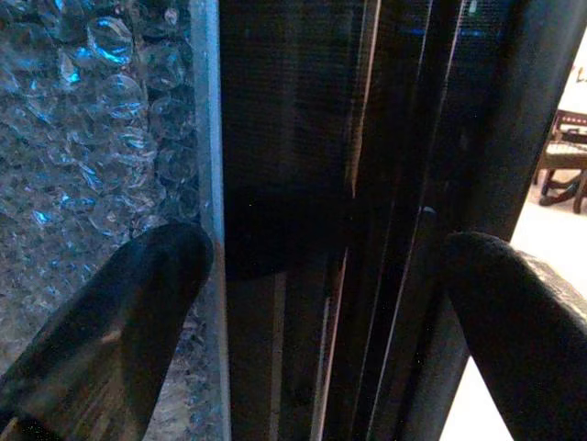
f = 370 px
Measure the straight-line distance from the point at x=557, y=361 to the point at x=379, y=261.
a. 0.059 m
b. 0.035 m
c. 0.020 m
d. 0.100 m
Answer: a. 0.059 m
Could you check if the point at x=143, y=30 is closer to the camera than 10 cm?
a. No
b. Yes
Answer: b. Yes
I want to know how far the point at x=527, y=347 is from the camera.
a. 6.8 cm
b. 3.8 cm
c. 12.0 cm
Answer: a. 6.8 cm
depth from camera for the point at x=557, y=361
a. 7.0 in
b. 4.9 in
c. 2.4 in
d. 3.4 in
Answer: c. 2.4 in
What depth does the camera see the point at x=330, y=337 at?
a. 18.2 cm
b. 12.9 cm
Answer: b. 12.9 cm
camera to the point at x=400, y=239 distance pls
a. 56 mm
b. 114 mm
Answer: b. 114 mm
